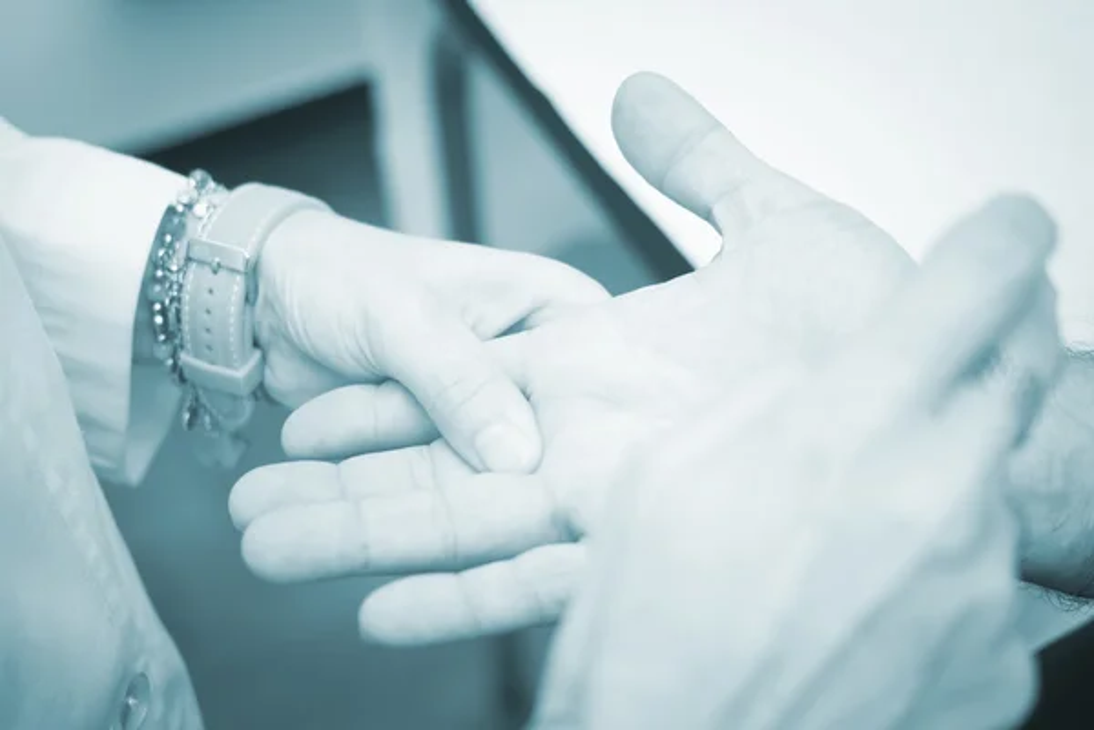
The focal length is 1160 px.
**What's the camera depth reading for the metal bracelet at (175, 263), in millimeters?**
277

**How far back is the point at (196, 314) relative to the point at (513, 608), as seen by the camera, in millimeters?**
45

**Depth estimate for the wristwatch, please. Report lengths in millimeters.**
275

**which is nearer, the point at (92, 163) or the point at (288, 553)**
point at (288, 553)

